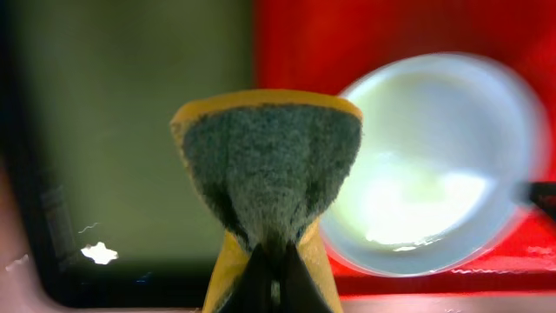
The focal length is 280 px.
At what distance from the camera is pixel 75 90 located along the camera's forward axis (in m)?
0.214

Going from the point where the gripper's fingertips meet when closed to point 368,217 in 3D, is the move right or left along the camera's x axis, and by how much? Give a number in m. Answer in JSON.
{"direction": "right", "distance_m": 0.080}

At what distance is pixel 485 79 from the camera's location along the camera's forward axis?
215mm

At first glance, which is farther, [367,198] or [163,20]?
[367,198]

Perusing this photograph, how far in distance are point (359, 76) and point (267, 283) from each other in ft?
0.607

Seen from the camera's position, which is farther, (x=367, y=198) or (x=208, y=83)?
(x=367, y=198)

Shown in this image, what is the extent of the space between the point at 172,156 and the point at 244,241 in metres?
0.160

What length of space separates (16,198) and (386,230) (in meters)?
0.308

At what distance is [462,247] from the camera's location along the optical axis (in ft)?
0.844

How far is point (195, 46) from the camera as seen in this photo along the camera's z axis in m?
0.206

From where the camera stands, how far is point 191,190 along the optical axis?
0.239 metres

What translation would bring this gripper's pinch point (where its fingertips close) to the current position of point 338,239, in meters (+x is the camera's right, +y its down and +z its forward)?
(0.053, 0.039, 0.155)

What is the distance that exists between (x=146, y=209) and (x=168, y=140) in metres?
0.066

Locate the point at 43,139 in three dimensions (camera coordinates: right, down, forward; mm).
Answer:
(-188, -14, 222)

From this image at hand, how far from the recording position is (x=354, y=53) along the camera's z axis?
0.688 ft

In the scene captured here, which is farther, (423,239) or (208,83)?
(423,239)

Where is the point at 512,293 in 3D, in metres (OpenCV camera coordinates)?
(0.228, 0.133, 0.273)

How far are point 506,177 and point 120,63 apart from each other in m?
0.326

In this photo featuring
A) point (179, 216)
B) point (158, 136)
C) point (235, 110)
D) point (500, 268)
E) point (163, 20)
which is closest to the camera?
point (235, 110)

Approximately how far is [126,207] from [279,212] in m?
0.204

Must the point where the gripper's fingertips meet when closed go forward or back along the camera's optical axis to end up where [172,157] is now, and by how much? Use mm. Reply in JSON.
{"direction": "forward", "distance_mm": 135}

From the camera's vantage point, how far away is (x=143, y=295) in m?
0.251

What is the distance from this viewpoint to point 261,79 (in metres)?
0.214

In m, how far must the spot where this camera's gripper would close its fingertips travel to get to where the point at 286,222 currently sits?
0.014

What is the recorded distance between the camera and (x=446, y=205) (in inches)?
9.66

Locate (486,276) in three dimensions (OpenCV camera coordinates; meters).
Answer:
(0.200, 0.116, 0.270)

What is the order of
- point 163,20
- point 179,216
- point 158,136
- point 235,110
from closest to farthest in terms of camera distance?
point 235,110, point 163,20, point 158,136, point 179,216
